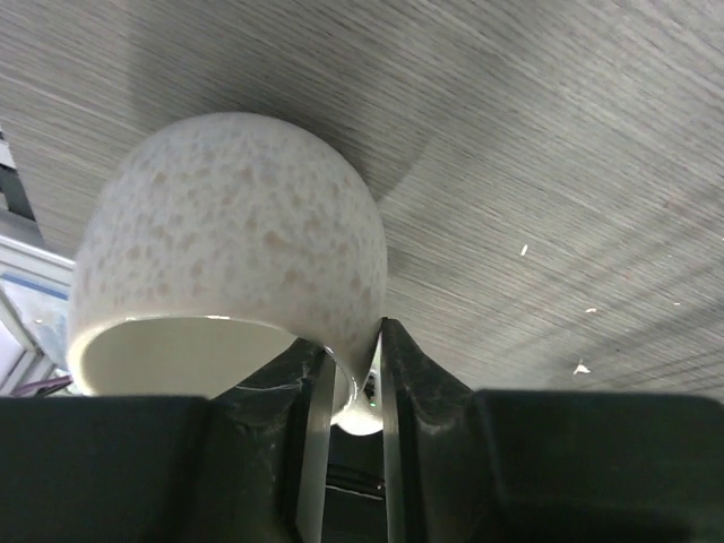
- the worktop near (x=544, y=170) z-depth (cm): 15
- farther from lens, the spot at pixel (x=571, y=143) or the spot at pixel (x=139, y=287): spot at pixel (x=571, y=143)
- the white mug near (x=227, y=249) observed depth (cm): 11
- line length the worktop near (x=544, y=170) to the white mug near (x=227, y=249) (cm): 11
- viewer distance to the spot at pixel (x=666, y=149) (cm): 13
